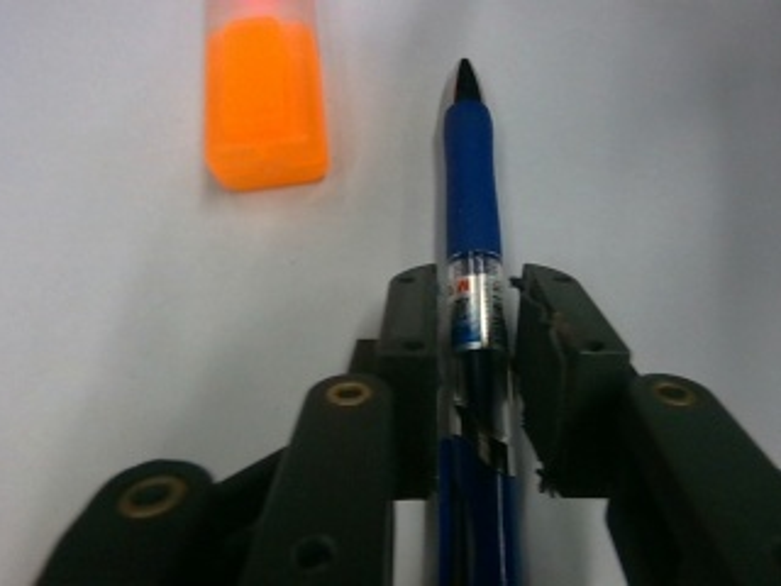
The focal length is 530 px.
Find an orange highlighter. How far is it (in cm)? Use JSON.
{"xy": [267, 145], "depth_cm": 11.4}
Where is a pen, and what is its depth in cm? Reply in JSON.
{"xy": [477, 482], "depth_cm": 8.8}
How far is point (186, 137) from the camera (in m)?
0.131
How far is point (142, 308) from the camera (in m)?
0.115
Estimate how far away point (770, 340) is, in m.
0.111
